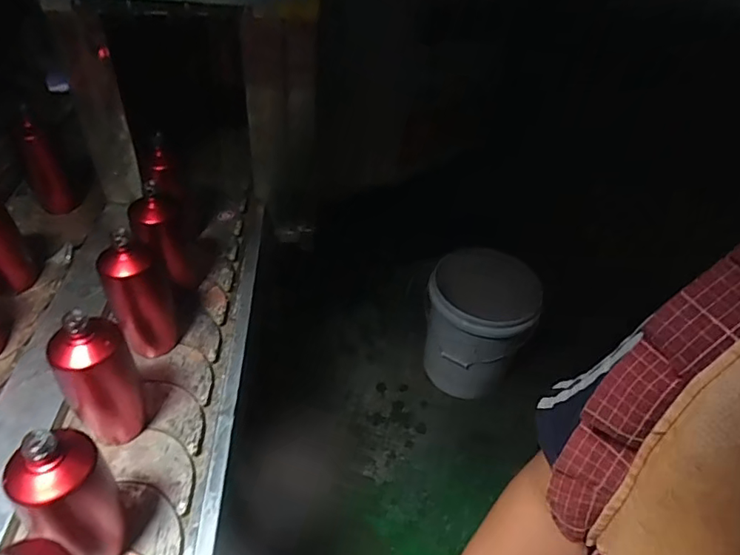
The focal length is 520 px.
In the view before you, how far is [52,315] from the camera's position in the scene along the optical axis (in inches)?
31.97

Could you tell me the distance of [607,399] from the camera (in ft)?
0.735

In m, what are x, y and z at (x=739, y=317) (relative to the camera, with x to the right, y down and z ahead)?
(0.134, 0.015, 0.189)

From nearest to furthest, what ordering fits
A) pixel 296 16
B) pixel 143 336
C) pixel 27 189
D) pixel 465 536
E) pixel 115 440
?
pixel 115 440 → pixel 143 336 → pixel 296 16 → pixel 27 189 → pixel 465 536

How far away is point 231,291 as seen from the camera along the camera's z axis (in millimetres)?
899

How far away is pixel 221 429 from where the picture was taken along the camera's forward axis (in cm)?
68.5

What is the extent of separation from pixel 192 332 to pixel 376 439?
778 millimetres

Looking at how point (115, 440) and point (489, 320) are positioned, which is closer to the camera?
point (115, 440)

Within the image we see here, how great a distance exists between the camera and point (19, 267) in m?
0.845

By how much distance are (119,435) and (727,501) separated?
0.685 m

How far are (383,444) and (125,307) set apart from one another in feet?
2.991

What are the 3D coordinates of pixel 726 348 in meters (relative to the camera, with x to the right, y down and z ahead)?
(0.131, 0.026, 0.192)

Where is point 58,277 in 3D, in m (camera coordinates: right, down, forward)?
(-0.531, 0.001, 0.889)

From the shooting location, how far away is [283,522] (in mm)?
1292

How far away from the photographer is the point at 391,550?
4.083ft

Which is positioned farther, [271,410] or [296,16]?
[271,410]

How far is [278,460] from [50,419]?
75.8cm

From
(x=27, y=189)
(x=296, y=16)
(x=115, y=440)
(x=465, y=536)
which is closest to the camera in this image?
(x=115, y=440)

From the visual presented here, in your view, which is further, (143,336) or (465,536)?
(465,536)

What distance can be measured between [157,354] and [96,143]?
0.425 metres

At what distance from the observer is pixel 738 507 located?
0.182 metres

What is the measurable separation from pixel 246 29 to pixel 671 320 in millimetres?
819

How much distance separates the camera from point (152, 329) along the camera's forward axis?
0.770 metres
